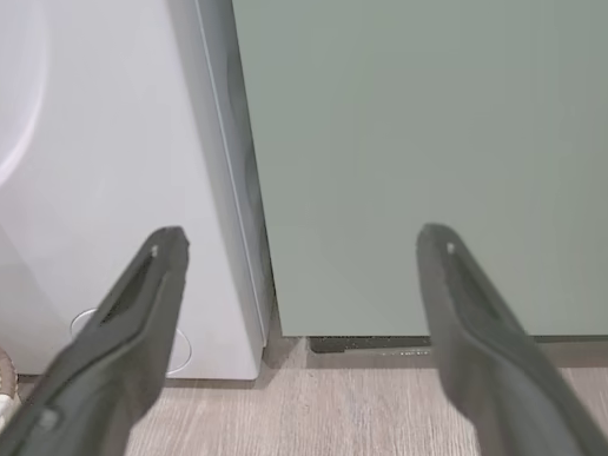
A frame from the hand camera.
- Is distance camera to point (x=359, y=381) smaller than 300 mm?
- no
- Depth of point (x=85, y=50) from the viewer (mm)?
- 354 mm
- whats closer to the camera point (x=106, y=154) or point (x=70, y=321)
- point (x=106, y=154)
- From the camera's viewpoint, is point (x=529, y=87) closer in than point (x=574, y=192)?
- yes
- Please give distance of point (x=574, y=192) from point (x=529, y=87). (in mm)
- 103 mm
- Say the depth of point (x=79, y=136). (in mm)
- 400 mm
